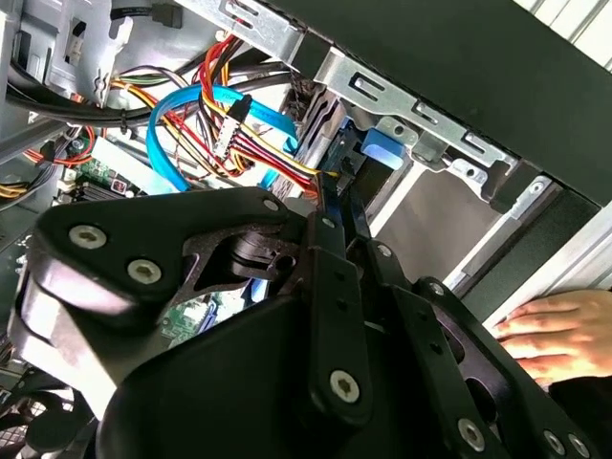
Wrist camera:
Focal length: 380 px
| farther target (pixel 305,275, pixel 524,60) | pixel 524,60 |
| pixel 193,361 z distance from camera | 6cm |
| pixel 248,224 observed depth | 10cm |
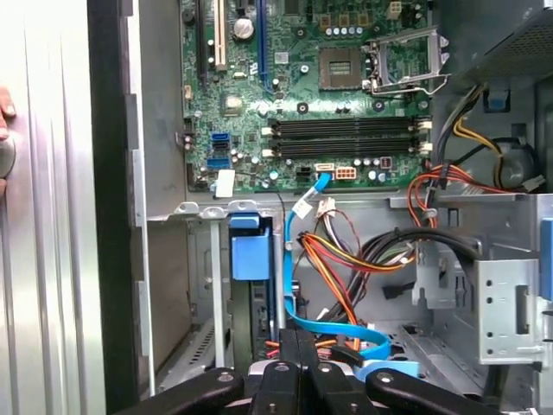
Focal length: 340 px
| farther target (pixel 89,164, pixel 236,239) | pixel 89,164 |
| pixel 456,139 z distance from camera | 34cm |
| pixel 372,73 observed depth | 33cm |
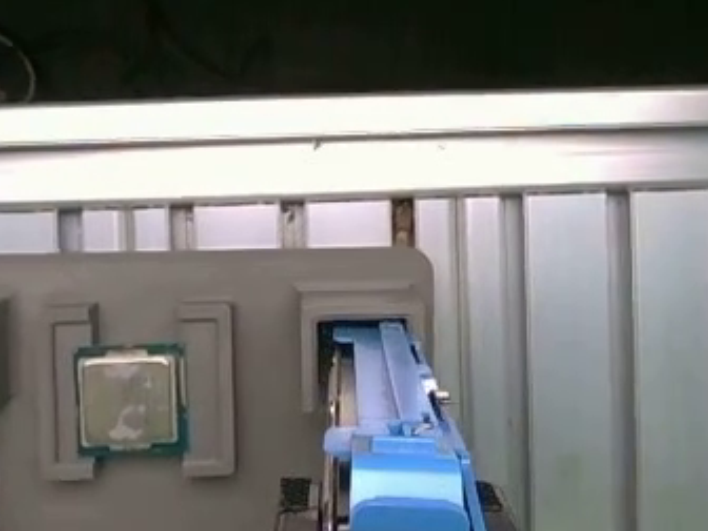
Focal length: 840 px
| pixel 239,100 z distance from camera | 30cm |
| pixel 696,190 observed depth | 31cm |
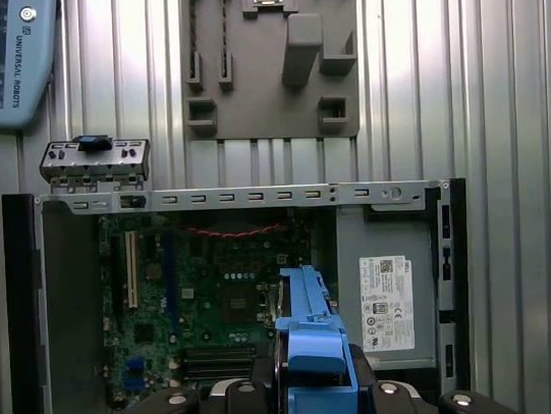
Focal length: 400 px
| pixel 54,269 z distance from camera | 34cm |
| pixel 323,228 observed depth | 42cm |
